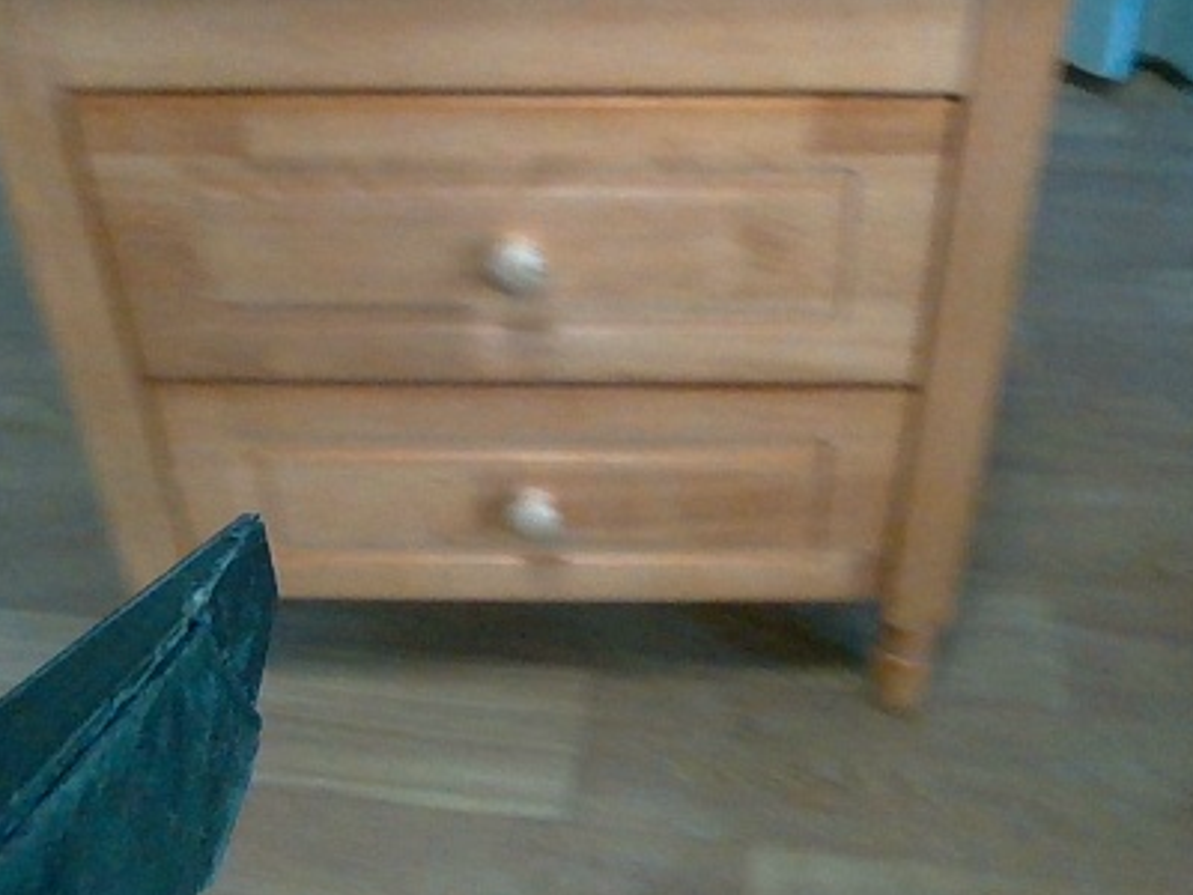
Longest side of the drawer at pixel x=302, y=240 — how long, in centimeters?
About 36.2 centimeters.
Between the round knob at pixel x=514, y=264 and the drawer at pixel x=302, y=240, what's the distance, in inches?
About 3.7 inches.
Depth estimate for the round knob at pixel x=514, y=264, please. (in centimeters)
About 52.0 centimeters.
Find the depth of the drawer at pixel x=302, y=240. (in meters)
About 0.524 meters.
